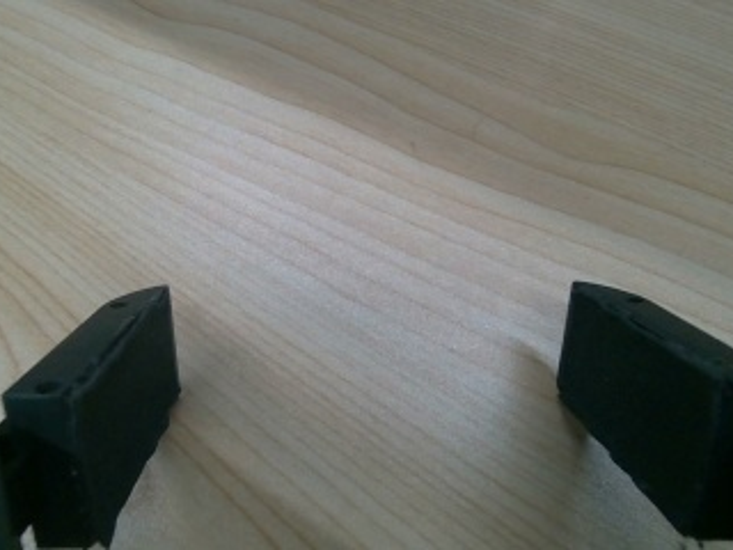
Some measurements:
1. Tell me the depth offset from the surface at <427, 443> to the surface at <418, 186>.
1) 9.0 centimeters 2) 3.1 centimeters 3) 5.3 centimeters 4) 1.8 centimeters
2
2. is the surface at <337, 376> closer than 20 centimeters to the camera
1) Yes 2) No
1
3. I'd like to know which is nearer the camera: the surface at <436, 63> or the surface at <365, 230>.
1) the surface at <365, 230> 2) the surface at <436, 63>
1
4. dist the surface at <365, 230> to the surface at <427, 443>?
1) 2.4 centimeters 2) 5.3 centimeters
2
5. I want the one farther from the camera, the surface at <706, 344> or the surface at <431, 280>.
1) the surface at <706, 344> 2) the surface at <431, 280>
2
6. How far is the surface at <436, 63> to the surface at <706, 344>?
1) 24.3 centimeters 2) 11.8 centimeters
2
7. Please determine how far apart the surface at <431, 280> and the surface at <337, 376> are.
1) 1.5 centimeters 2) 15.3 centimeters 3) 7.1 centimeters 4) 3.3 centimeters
4
